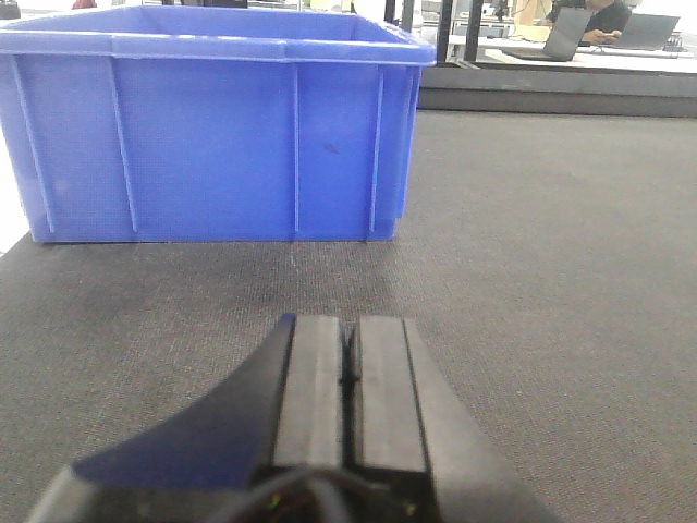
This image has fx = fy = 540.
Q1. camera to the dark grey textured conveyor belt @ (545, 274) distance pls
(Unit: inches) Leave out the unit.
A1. 17.8

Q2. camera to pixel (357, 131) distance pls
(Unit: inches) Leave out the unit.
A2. 17.6

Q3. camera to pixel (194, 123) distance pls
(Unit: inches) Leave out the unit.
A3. 16.5

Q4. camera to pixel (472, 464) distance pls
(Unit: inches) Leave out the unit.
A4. 2.9

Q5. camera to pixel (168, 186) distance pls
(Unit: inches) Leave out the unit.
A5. 17.4

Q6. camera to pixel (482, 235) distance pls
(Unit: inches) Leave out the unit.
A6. 20.4

